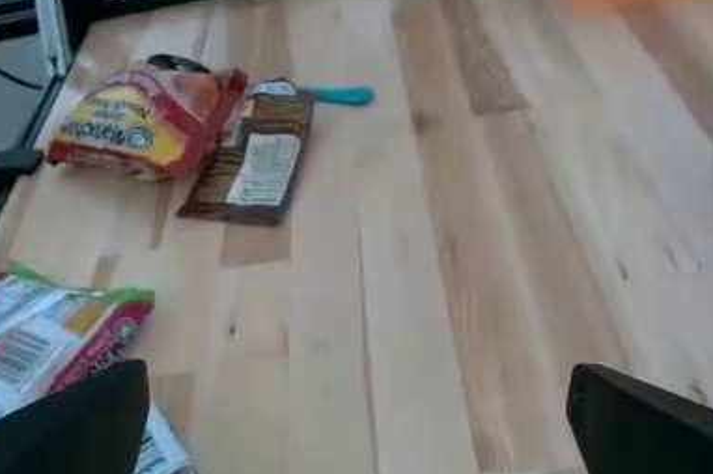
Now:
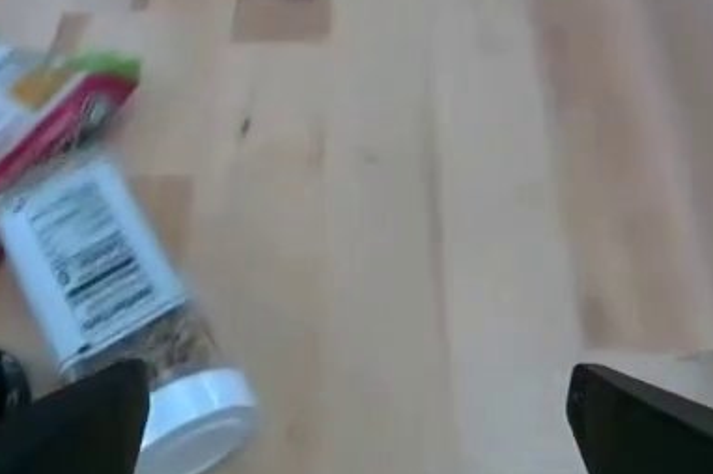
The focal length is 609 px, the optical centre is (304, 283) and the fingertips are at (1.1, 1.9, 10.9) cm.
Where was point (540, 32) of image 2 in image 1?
[440, 239]
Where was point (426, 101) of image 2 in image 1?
[360, 300]
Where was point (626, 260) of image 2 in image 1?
[502, 401]
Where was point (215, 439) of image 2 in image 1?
out of view
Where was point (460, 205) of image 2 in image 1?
[387, 376]
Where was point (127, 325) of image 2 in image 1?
out of view
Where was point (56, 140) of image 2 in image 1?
[97, 355]
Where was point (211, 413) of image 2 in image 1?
out of view
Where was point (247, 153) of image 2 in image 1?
[233, 352]
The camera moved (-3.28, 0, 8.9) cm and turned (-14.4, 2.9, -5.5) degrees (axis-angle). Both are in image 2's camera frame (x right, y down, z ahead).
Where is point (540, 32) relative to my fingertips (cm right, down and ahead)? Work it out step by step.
In image 1: (440, 239)
Lens distortion: small
With the camera's turn undone = (440, 239) rotated by (14.4, -2.9, 5.5) degrees = (425, 93)
Parallax in x = 425 - 540 = -115 px
Pixels from centre = 425 - 304 = 121 px
Depth = (focal length * move right - pixels from centre * move ahead) / parallax = (609 * (-3.28) - 121 * 8.9) / (-115) = (-1997.52 - 1076.9) / (-115) = -3074.42 / (-115) = 26.7 cm
Right of the camera = (x - centre x) * depth / focal length = (540 - 304) * 26.7 / 609 = 10.3 cm
Down from the camera = (y - centre y) * depth / focal length = (32 - 283) * 26.7 / 609 = -11.0 cm
From the fingertips = (right, down, depth) - fingertips = (10.3, -11.0, 26.7) - (1.1, 1.9, 10.9) = (9.2, -12.9, 15.8) cm
If I closed now, would that point be between the fingertips? no
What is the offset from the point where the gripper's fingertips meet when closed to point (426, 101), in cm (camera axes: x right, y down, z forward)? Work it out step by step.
In image 1: (360, 300)
Lens distortion: small
With the camera's turn undone = (360, 300) rotated by (14.4, -2.9, 5.5) degrees = (335, 149)
Parallax in x = 335 - 426 = -91 px
Pixels from centre = 335 - 304 = 31 px
Depth = (focal length * move right - pixels from centre * move ahead) / parallax = (609 * (-3.28) - 31 * 8.9) / (-91) = (-1997.52 - 275.9) / (-91) = -2273.42 / (-91) = 25.0 cm
Right of the camera = (x - centre x) * depth / focal length = (426 - 304) * 25.0 / 609 = 5.0 cm
Down from the camera = (y - centre y) * depth / focal length = (101 - 283) * 25.0 / 609 = -7.5 cm
From the fingertips = (right, down, depth) - fingertips = (5.0, -7.5, 25.0) - (1.1, 1.9, 10.9) = (3.9, -9.4, 14.1) cm
If I closed now, would that point be between the fingertips? no
